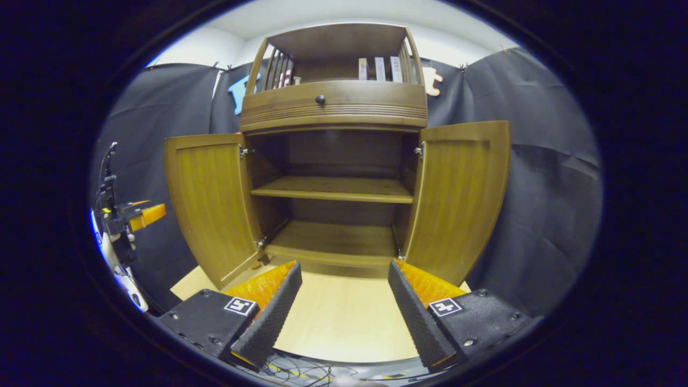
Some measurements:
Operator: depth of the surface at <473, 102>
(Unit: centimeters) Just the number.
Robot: 76.6
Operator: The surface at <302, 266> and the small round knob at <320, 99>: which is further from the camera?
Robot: surface at <302, 266>
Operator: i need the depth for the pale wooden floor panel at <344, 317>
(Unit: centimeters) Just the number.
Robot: 41.8
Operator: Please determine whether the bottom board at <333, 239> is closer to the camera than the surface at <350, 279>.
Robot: nope
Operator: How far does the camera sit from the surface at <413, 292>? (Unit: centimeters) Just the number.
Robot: 9.1
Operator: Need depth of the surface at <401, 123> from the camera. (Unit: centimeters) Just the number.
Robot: 39.0
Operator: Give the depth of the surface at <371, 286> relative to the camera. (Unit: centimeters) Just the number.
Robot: 56.5
